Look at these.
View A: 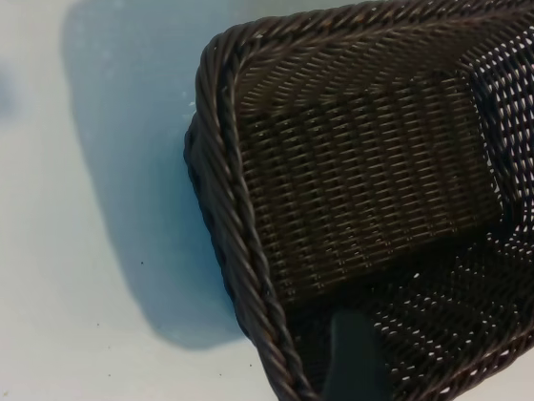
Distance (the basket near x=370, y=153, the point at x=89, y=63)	12.1 cm
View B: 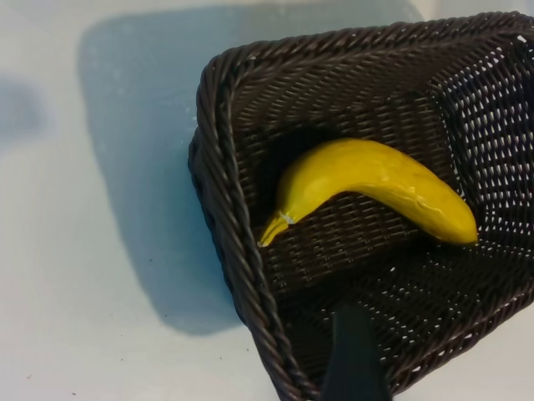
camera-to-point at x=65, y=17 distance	17.1 cm
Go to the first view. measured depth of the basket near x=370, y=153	21.8 cm
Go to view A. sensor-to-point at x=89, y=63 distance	17.6 cm
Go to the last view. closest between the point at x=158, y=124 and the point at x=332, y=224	the point at x=158, y=124
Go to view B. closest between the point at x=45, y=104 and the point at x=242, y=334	the point at x=45, y=104
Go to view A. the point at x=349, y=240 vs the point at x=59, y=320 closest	the point at x=59, y=320
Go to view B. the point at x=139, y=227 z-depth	18.1 cm
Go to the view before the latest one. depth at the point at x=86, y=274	17.6 cm
